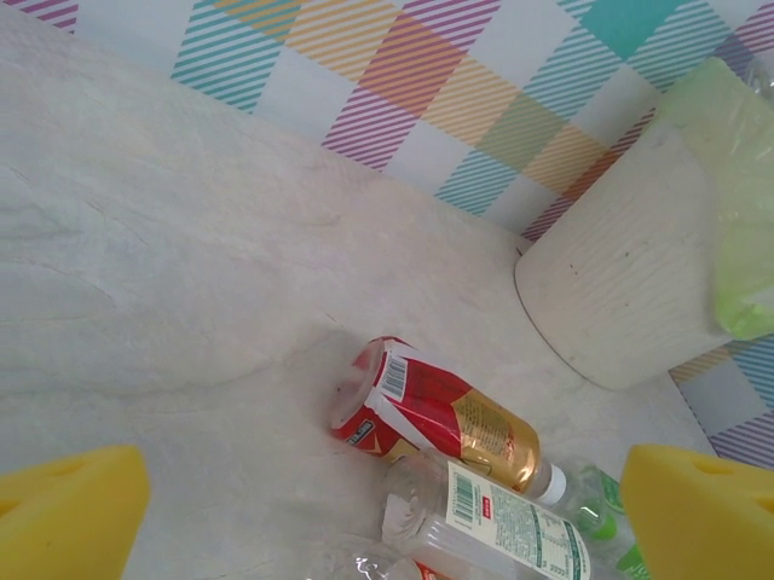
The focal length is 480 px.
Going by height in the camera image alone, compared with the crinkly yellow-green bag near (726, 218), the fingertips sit lower.
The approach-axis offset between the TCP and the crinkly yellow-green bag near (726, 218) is 32.9 cm.
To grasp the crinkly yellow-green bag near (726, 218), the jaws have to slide right.
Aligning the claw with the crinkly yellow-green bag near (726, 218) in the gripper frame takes 30.3 cm to the right and 5.0 cm down.
